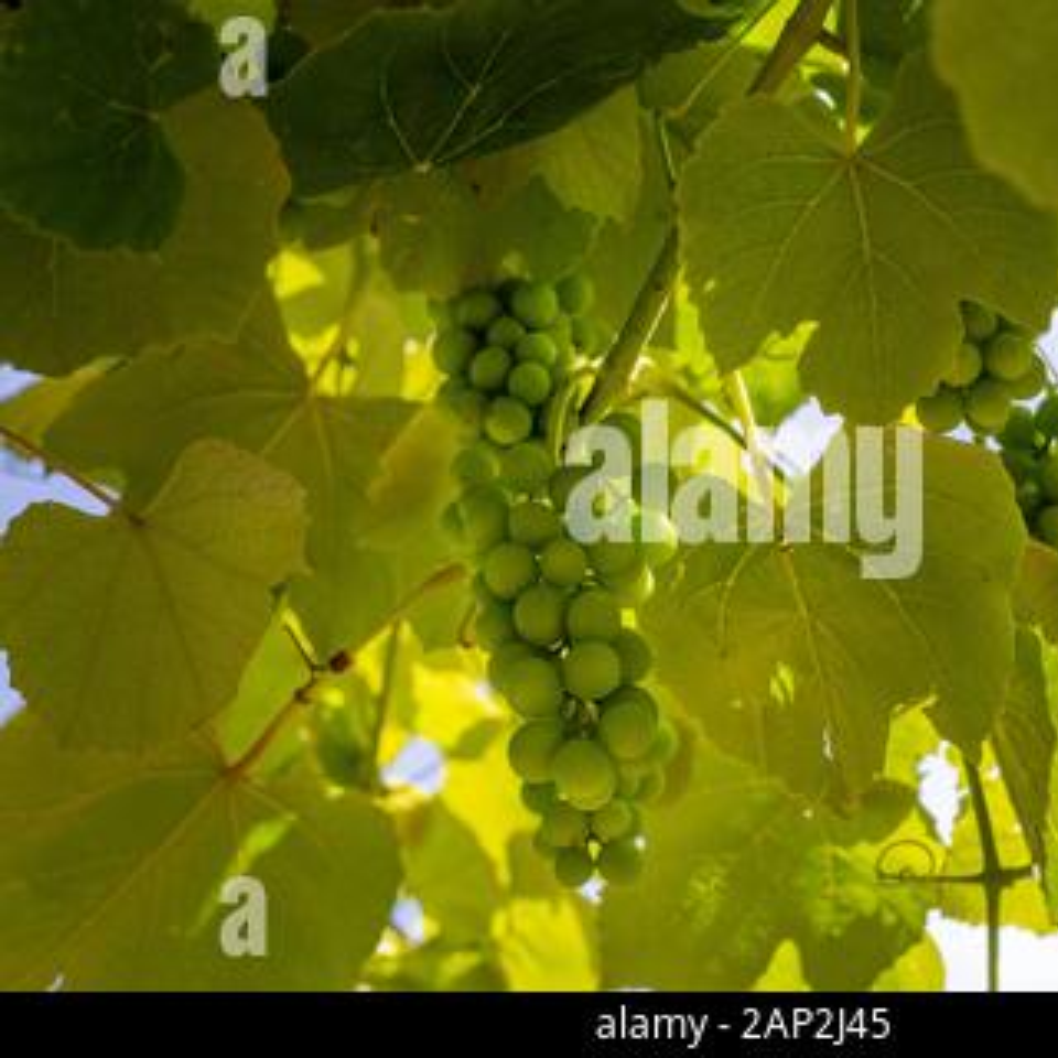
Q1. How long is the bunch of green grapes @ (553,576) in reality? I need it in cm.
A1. 16.5

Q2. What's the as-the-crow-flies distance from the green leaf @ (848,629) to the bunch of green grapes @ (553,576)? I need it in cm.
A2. 8.9

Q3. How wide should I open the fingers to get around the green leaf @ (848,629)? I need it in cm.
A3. 10.5

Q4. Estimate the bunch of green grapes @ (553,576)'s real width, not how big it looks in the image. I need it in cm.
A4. 5.5

